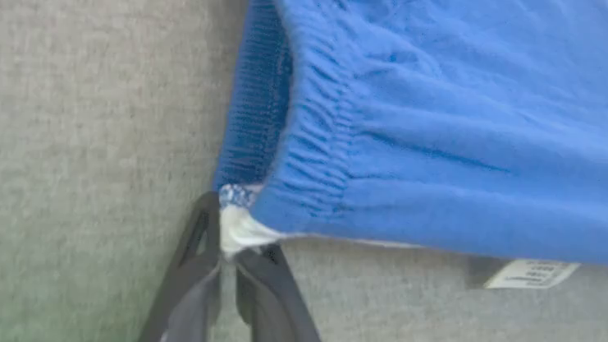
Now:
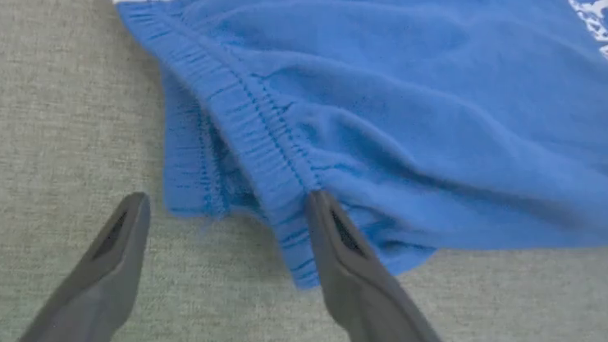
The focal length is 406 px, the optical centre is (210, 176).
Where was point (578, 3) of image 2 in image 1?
out of view
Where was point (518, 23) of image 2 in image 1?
out of view
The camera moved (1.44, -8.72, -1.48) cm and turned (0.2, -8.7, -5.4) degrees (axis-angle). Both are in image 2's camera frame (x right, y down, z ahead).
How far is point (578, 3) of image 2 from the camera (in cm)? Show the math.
In image 1: out of view, so can't triangulate
Depth by eye ≈ 21.3 cm
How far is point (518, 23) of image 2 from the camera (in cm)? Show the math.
In image 1: out of view, so can't triangulate
Depth by eye ≈ 19.0 cm
